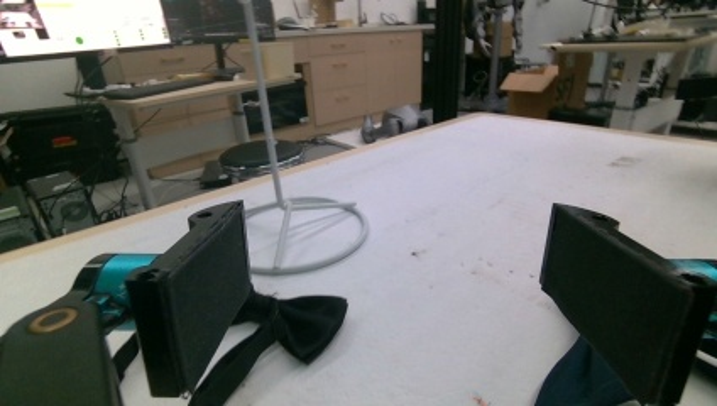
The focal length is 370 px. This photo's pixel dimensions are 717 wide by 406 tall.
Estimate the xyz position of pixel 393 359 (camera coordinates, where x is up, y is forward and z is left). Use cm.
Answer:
(-8.8, 20.6, -1.9)

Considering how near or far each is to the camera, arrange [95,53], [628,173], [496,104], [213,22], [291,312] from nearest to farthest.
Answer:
[291,312]
[628,173]
[95,53]
[213,22]
[496,104]

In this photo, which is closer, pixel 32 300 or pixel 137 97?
pixel 32 300

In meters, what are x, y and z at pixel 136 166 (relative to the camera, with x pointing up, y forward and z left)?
(0.160, 1.609, 0.982)

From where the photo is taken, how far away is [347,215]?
372 millimetres

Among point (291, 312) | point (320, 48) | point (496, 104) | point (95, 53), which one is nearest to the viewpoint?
point (291, 312)

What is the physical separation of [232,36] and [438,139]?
159.4cm

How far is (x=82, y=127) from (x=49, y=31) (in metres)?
1.164

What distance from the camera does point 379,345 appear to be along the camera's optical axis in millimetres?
215

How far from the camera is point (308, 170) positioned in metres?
0.498

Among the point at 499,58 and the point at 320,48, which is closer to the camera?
the point at 320,48

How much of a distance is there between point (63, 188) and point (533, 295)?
1648mm

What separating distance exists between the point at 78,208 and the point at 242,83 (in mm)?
781

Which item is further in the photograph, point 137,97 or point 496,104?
point 496,104

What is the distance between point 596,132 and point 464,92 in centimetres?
334.8

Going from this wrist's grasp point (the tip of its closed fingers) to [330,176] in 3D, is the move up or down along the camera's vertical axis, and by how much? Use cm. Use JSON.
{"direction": "up", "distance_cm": 4.1}

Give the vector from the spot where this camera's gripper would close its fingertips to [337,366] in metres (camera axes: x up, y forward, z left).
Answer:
(-0.083, 0.090, 0.021)

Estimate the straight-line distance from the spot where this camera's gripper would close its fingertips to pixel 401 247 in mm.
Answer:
202

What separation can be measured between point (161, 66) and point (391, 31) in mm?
1911

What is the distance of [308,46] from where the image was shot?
107.61 inches

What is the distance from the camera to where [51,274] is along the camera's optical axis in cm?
30.0

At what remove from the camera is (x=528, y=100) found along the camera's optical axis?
2.166 m

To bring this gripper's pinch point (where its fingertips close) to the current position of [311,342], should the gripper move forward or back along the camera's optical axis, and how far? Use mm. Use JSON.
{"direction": "forward", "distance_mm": 97}

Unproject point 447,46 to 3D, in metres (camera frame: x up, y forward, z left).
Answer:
(0.688, 1.610, -0.389)

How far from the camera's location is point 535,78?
2115 mm

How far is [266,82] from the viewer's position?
5.099 feet

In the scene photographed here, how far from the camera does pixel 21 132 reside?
2050mm
